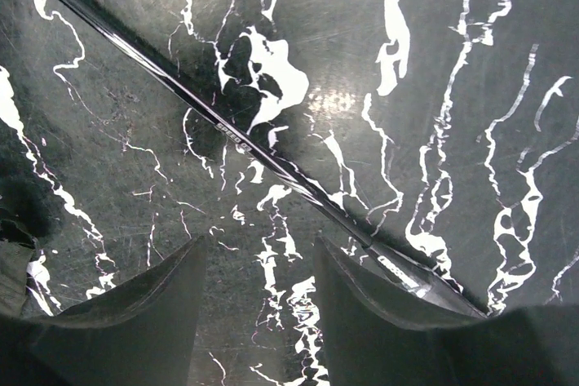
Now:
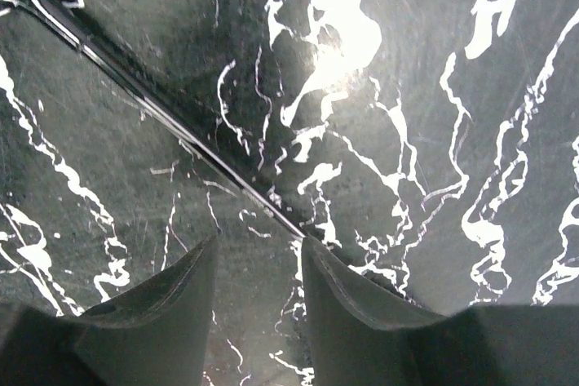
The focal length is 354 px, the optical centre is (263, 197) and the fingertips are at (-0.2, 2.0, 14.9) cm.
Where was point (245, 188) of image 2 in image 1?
[212, 207]
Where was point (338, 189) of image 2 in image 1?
[291, 206]
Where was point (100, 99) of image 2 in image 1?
[91, 136]
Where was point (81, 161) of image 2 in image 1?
[75, 186]
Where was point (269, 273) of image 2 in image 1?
[241, 285]
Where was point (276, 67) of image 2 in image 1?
[228, 107]
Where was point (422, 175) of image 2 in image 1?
[361, 192]
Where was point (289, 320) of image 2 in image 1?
[264, 331]
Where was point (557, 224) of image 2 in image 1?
[491, 234]
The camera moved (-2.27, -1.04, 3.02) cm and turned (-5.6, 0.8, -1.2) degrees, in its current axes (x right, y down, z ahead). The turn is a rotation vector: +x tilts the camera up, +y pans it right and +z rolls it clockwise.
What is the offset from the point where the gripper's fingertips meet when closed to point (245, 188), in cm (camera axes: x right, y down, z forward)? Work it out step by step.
Match in image 1: (212, 207)
Lens distortion: small
With the camera's turn undone = (212, 207) rotated by (5.6, -0.8, 1.2) degrees = (207, 171)
Shift in x = 207 - 245 = -38 px
Pixels from centre = 207 - 263 = -56 px
Depth = (focal length × move right - pixels from centre × move ahead) / shift = (354 × (-2.27) - (-56) × 3.02) / (-38) = (-803.58 - (-169.12)) / (-38) = -634.46 / (-38) = 16.7 cm
Right of the camera = (x - centre x) × depth / focal length = (245 - 263) × 16.7 / 354 = -0.8 cm
Down from the camera = (y - centre y) × depth / focal length = (188 - 197) × 16.7 / 354 = -0.4 cm
From the fingertips = (right, down, depth) - fingertips = (-0.8, -0.4, 16.7) - (-0.2, 2.0, 14.9) = (-0.6, -2.4, 1.8) cm
Between the fingers? no
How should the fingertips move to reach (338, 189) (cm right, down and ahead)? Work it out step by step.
Match in image 1: (291, 206)
Lens distortion: small
With the camera's turn undone = (291, 206) rotated by (5.6, -0.8, 1.2) degrees = (286, 172)
Shift in x = 286 - 338 = -52 px
Pixels from centre = 286 - 263 = 23 px
Depth = (focal length × move right - pixels from centre × move ahead) / shift = (354 × (-2.27) - 23 × 3.02) / (-52) = (-803.58 - 69.46) / (-52) = -873.04 / (-52) = 16.8 cm
Right of the camera = (x - centre x) × depth / focal length = (338 - 263) × 16.8 / 354 = 3.6 cm
Down from the camera = (y - centre y) × depth / focal length = (189 - 197) × 16.8 / 354 = -0.4 cm
From the fingertips = (right, down, depth) - fingertips = (3.6, -0.4, 16.8) - (-0.2, 2.0, 14.9) = (3.8, -2.4, 1.9) cm
Between the fingers? no
